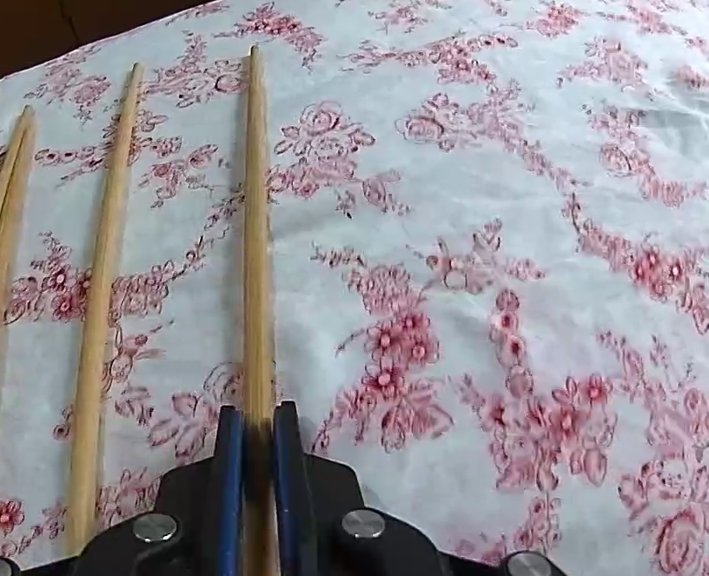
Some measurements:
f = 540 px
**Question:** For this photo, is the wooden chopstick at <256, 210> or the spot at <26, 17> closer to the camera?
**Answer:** Going with the wooden chopstick at <256, 210>.

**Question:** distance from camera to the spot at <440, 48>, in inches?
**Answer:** 9.4 inches, roughly.

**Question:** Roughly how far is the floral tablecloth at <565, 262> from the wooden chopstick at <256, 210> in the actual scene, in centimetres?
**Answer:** It's about 10.0 centimetres.

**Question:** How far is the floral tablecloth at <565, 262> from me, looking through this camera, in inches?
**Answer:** 6.3 inches, roughly.

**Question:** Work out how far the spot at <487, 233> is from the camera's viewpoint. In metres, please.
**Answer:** Looks like 0.167 metres.

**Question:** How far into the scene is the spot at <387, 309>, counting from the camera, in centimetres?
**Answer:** Close to 15.0 centimetres.

